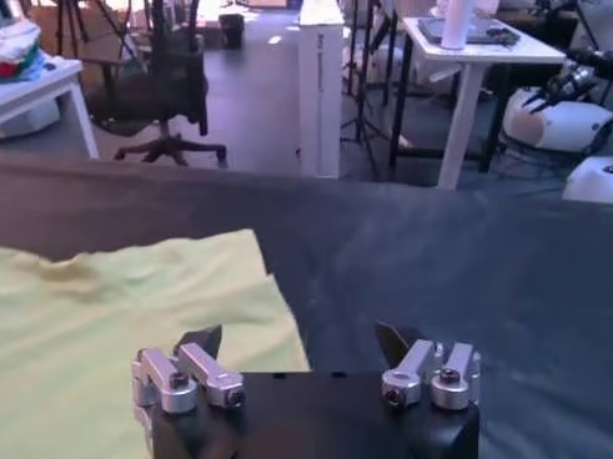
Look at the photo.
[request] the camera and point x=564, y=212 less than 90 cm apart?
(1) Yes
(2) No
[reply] 1
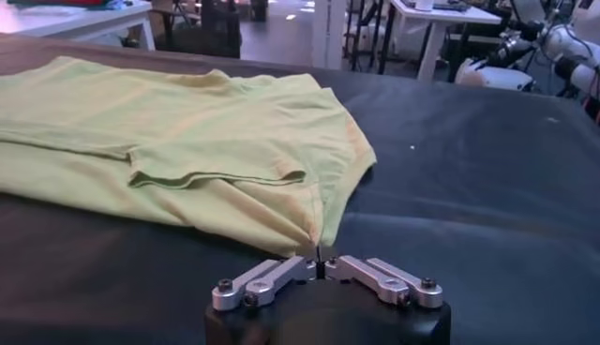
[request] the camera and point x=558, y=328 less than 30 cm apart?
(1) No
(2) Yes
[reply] 2
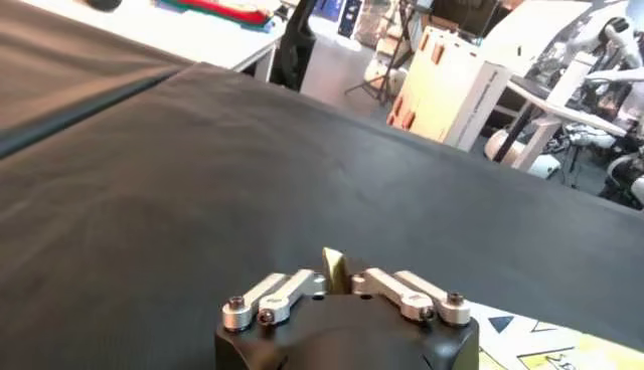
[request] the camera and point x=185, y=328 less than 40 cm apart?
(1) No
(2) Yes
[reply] 2
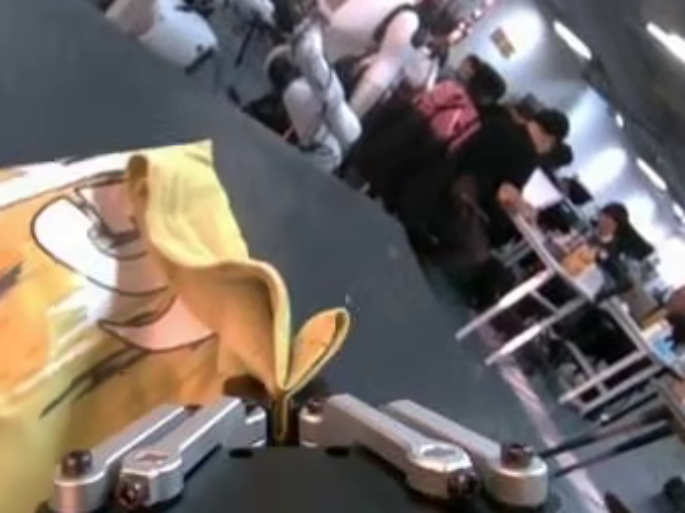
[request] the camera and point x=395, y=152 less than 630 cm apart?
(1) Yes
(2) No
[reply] 1
